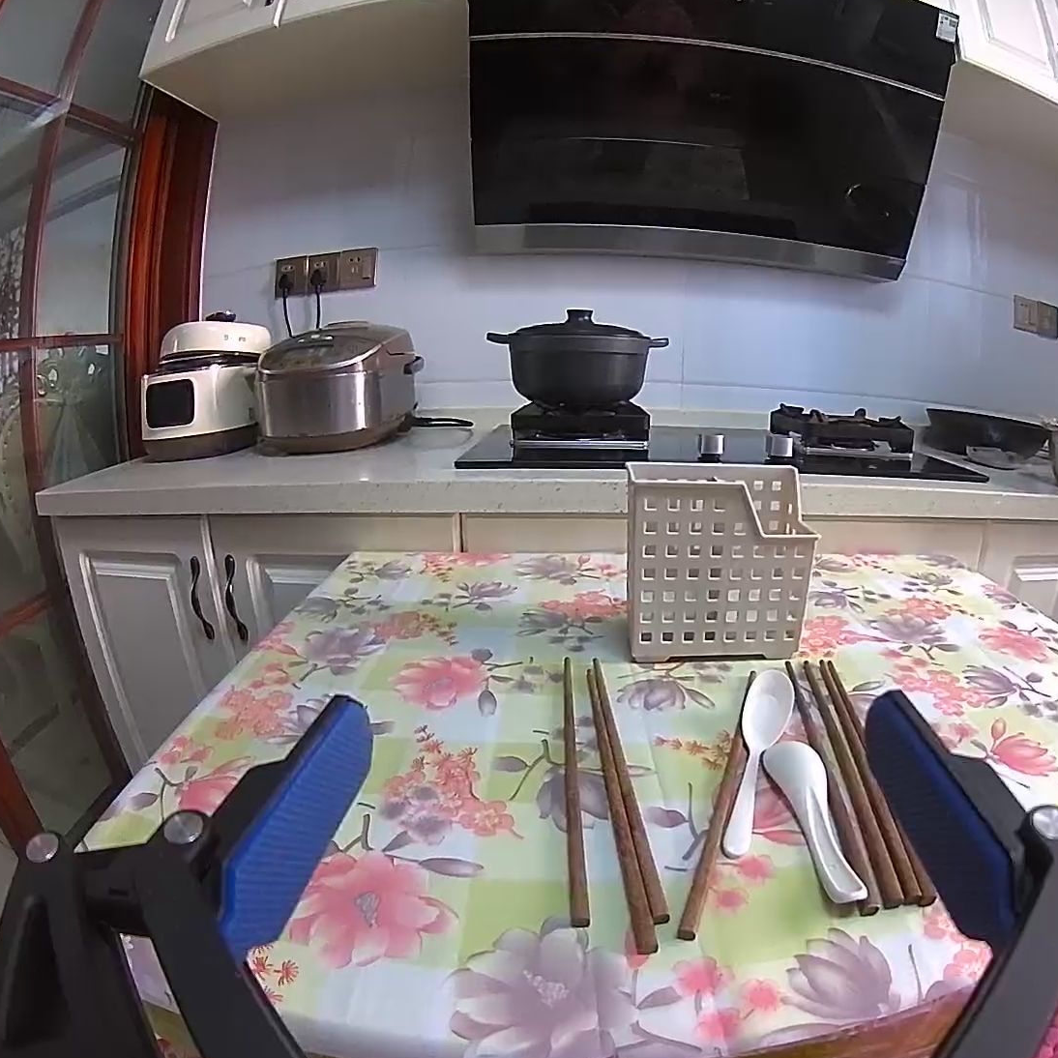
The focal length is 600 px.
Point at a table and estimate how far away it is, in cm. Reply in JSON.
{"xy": [449, 1008], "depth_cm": 17.7}
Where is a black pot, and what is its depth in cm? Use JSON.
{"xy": [579, 361], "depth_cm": 87.6}
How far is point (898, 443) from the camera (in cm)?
93.8
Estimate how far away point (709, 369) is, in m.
1.255
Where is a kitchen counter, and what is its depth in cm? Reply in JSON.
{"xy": [254, 476], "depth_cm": 72.3}
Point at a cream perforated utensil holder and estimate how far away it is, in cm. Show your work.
Pixel: (719, 563)
Edges: (628, 566), (811, 571)
Apparent size = √((811 - 628)² + (571 - 566)²) = 183 px
True size ≈ 14.6 cm
Distance = focal length · true size / apparent size = 600 · 14.6 / 183 = 47.9 cm
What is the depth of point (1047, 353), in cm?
127.4
